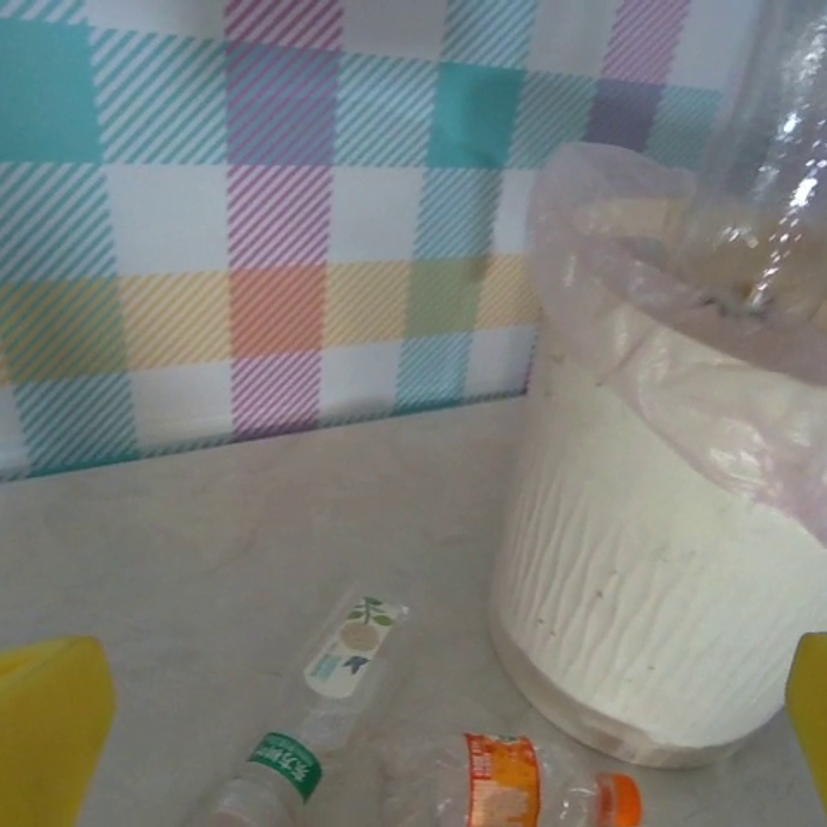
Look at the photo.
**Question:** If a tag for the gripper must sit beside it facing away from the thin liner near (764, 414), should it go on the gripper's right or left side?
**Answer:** left

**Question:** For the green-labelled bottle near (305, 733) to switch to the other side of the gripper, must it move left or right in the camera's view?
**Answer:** right

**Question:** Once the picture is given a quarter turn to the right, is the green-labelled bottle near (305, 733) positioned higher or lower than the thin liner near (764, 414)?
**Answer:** higher

